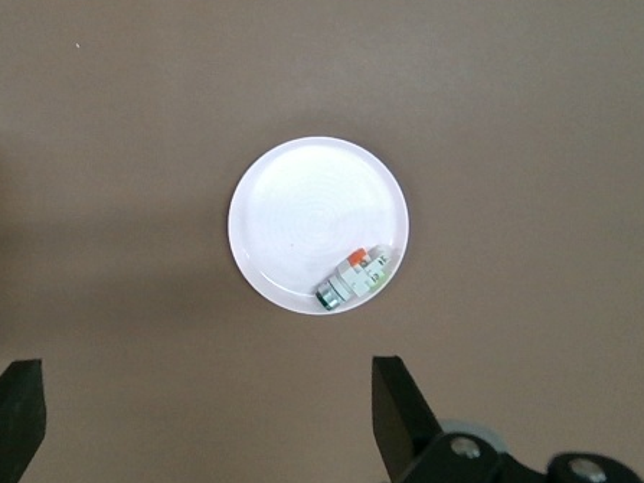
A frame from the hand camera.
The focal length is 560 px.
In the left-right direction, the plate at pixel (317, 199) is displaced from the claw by 9 cm to the right.
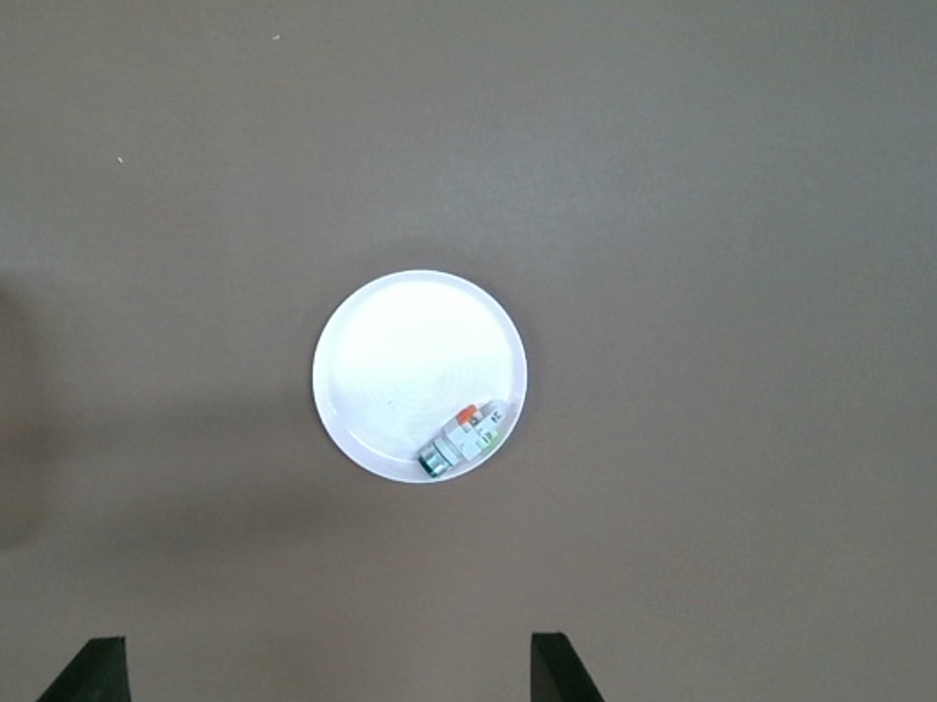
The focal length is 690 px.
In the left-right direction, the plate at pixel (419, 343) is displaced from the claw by 5 cm to the right.
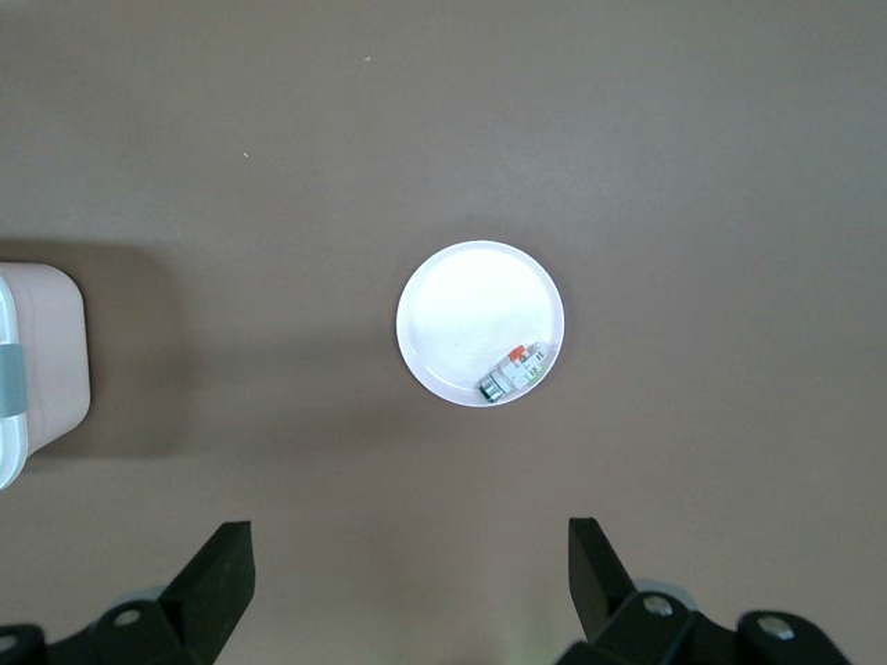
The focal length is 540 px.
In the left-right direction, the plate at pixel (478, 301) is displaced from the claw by 5 cm to the right.
